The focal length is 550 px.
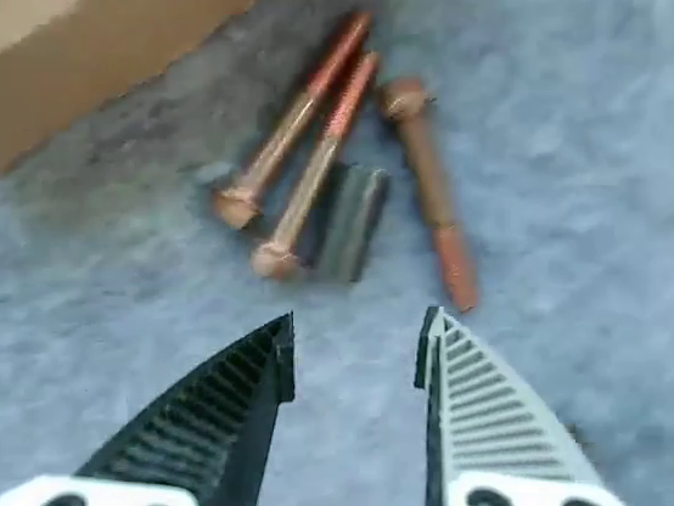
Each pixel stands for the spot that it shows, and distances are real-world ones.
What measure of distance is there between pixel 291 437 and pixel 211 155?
10.0cm

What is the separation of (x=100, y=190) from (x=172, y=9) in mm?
69

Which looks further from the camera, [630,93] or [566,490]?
[630,93]

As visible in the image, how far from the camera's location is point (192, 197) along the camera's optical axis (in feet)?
0.592

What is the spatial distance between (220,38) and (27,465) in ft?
0.529

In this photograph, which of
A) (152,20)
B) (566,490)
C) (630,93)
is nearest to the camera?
(566,490)

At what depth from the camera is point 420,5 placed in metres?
0.170

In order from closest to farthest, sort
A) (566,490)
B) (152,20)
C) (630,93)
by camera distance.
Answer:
(566,490) → (152,20) → (630,93)

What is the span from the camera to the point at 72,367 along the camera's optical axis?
0.187 meters

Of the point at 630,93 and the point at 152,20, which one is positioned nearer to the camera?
the point at 152,20

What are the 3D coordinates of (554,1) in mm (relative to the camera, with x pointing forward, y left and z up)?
(170, -67, 77)

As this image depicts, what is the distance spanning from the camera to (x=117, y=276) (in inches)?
7.21

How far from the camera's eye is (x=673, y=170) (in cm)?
17.6

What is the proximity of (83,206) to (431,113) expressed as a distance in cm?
11.9

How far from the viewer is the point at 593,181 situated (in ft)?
0.583

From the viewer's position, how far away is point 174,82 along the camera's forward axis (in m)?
0.176

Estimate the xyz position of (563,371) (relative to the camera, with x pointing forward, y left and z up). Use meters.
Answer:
(0.186, -0.076, -0.040)

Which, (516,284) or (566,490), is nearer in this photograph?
(566,490)

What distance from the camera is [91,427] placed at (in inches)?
7.48

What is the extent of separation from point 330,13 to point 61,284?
12.5 centimetres

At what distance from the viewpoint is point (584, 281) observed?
0.182m

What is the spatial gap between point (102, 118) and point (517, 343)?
15.6 centimetres

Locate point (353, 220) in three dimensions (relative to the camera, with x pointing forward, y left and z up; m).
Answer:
(0.167, -0.005, 0.010)
